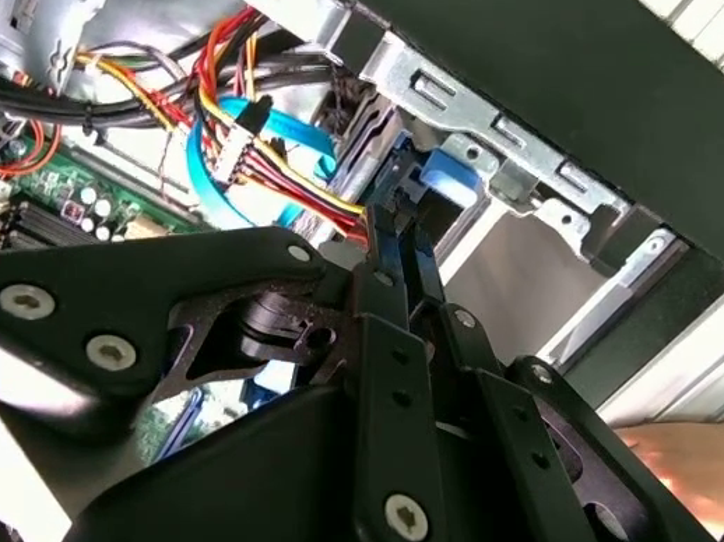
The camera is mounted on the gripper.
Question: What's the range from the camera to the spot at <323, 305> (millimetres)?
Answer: 110 millimetres

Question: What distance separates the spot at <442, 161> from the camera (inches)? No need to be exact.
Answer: 6 inches

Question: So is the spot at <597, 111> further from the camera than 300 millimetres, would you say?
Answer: no

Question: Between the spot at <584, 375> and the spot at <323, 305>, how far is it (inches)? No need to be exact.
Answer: 4 inches

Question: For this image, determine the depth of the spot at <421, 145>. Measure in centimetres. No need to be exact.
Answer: 16 centimetres

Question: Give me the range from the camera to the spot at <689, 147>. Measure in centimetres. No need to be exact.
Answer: 14 centimetres

